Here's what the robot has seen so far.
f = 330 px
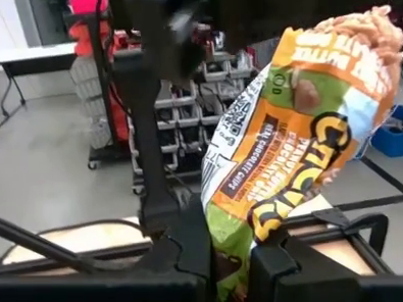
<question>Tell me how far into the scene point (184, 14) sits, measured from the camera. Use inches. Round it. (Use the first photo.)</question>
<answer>6 inches</answer>
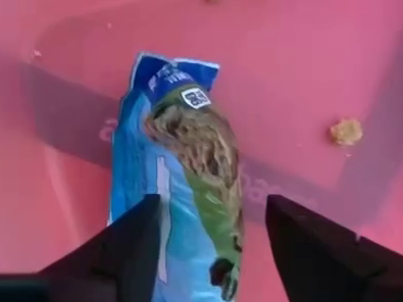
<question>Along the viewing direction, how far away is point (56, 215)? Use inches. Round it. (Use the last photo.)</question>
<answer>5 inches</answer>
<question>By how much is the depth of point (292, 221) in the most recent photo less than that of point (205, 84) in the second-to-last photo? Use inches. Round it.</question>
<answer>83 inches</answer>
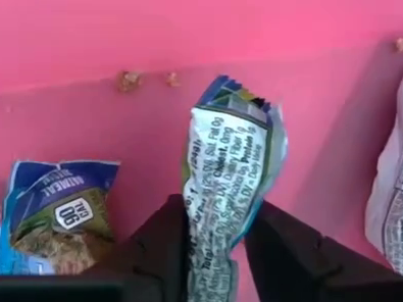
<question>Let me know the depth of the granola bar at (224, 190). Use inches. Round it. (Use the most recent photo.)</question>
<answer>3 inches</answer>
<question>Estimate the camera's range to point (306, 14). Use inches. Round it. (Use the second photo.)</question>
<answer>5 inches</answer>
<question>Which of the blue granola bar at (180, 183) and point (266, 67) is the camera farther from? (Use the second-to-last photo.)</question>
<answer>point (266, 67)</answer>
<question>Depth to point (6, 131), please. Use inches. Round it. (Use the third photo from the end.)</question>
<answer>144 inches</answer>
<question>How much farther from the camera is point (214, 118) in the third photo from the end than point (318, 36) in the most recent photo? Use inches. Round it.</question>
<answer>82 inches</answer>
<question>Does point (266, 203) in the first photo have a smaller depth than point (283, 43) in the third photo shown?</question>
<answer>yep</answer>
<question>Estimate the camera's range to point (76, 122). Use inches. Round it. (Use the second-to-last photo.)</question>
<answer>5 inches</answer>
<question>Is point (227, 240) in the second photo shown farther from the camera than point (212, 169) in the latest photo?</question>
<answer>yep</answer>
